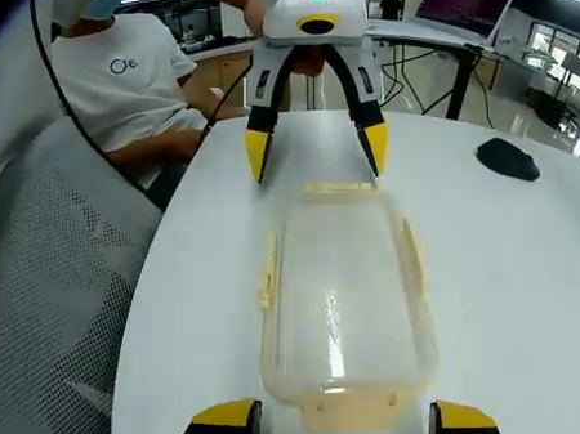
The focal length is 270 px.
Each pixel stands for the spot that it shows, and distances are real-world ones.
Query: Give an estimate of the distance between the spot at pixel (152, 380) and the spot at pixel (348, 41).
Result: 301 mm.
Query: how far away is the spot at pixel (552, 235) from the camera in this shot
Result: 201 mm.
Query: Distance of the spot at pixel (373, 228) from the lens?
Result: 225 mm.
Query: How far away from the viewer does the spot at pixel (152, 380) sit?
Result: 149 mm.
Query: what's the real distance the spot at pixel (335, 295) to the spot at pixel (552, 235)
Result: 266 mm.
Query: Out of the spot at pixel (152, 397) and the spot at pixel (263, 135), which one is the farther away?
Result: The spot at pixel (263, 135).
